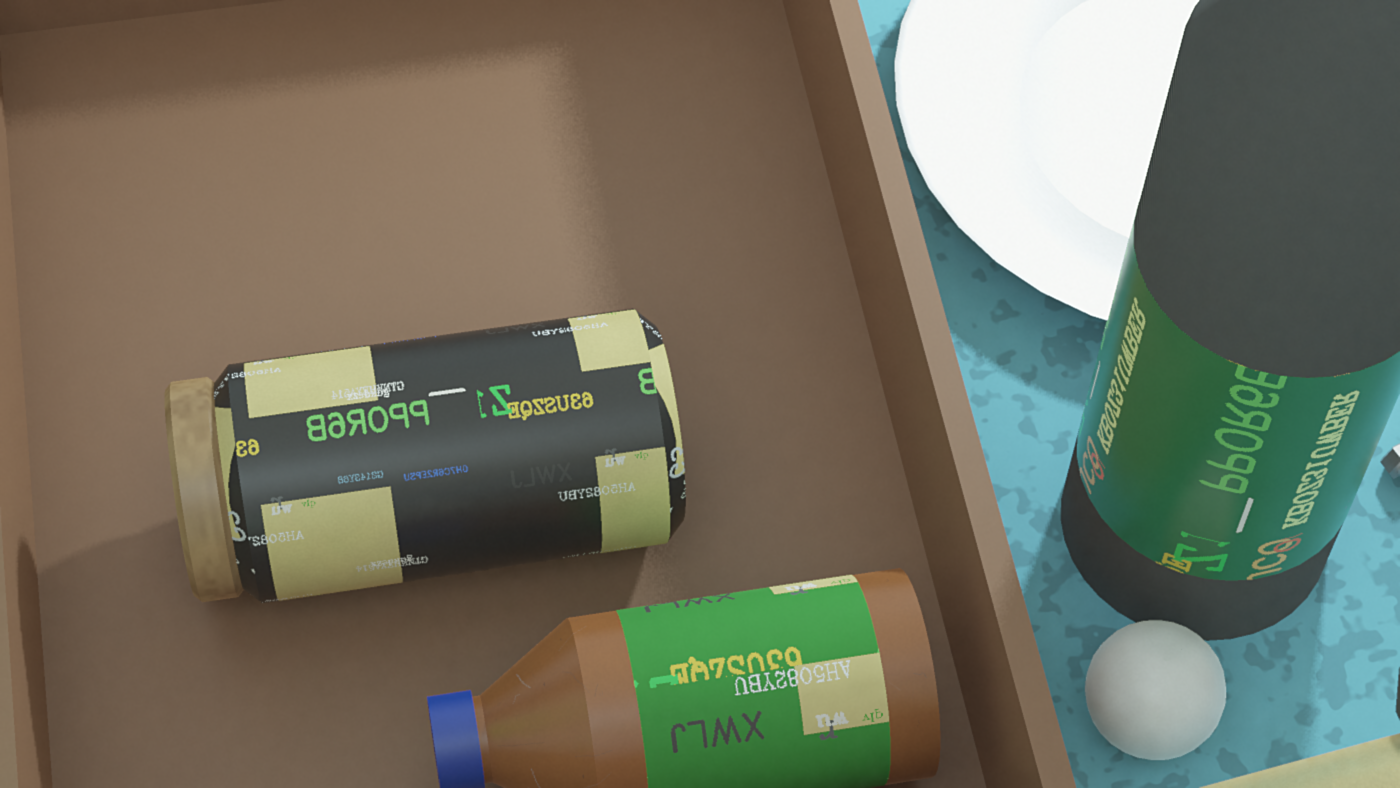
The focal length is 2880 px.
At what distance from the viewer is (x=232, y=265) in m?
0.982

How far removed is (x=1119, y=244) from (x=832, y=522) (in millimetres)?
150

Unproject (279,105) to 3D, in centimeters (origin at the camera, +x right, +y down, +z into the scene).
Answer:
(-14.9, -10.2, 102.0)

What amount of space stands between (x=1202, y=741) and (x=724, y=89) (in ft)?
0.986

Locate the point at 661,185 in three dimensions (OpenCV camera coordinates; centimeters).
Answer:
(-1.3, -7.3, 100.6)

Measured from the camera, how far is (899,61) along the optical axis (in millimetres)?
1019

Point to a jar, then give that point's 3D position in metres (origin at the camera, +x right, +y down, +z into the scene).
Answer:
[426,457], at (-0.082, 0.019, 0.863)

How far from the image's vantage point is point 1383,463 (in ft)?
3.109

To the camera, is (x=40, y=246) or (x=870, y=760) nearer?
(x=870, y=760)

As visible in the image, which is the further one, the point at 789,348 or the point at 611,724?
the point at 789,348

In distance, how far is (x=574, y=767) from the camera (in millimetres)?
831

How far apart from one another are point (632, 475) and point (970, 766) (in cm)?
13.9

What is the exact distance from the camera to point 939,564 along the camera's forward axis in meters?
0.909

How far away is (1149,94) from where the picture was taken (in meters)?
1.032

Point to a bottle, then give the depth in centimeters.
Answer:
(711, 696), 83.1 centimeters

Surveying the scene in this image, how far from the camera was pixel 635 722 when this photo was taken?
0.828 meters

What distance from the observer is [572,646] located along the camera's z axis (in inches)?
33.03

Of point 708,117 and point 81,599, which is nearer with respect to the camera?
point 81,599

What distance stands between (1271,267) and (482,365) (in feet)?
0.820
